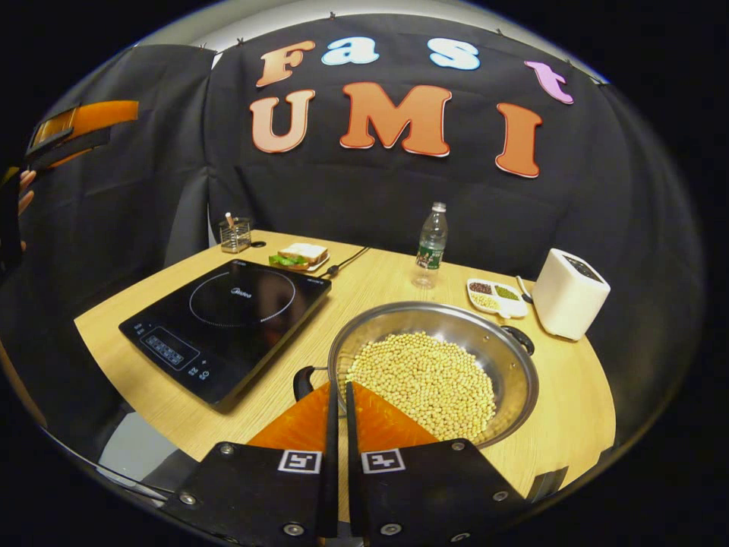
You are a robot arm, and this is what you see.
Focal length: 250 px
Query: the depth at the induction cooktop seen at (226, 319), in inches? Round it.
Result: approx. 12in
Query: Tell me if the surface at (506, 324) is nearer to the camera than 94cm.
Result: yep
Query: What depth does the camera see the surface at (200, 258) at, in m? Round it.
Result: approx. 0.59m
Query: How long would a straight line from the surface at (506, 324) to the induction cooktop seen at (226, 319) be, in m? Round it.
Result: approx. 0.53m
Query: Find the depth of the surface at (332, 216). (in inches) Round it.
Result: approx. 34in
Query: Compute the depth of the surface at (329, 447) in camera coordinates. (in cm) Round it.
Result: approx. 7cm
